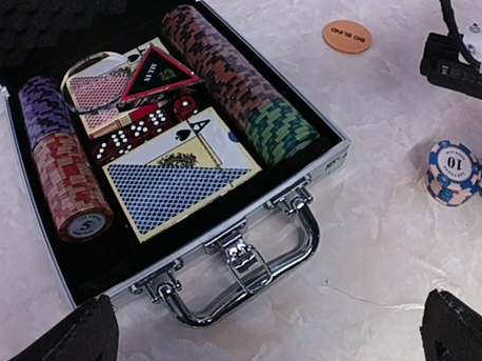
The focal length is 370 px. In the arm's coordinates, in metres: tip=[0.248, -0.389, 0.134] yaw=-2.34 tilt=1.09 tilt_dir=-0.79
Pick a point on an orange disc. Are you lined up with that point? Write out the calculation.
Orange disc: at (347, 36)
Spot straight below the gripper: (262, 348)
Offset right in the picture ≈ 0.089 m
Offset up in the picture ≈ 0.269 m
Picture right, in the arm's axes = (cos(yaw), sin(yaw)) = (cos(-2.34), sin(-2.34)) = (-0.696, -0.718)
Picture up, in the arm's axes = (-sin(yaw), cos(yaw)) = (0.718, -0.696)
Move = offset right × picture right + offset up × picture up = 0.089 × (-0.696, -0.718) + 0.269 × (0.718, -0.696) = (0.131, -0.251) m
New position = tip + move = (0.248, -0.389) + (0.131, -0.251) = (0.379, -0.640) m
Length of the move = √(0.131² + (-0.251)²) = 0.283 m
Lined up (within 0.02 m)? 0.283 ≥ 0.02, so no
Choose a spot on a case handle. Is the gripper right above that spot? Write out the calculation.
Case handle: at (254, 273)
Spot straight below the gripper: (262, 348)
Offset right in the picture ≈ -0.004 m
Offset up in the picture ≈ 0.045 m
Picture right, in the arm's axes = (cos(yaw), sin(yaw)) = (cos(-2.34), sin(-2.34)) = (-0.696, -0.718)
Picture up, in the arm's axes = (-sin(yaw), cos(yaw)) = (0.718, -0.696)
Move = offset right × picture right + offset up × picture up = -0.004 × (-0.696, -0.718) + 0.045 × (0.718, -0.696) = (0.035, -0.028) m
New position = tip + move = (0.248, -0.389) + (0.035, -0.028) = (0.283, -0.417) m
Length of the move = √(0.035² + (-0.028)²) = 0.045 m
Lined up (within 0.02 m)? 0.045 ≥ 0.02, so no
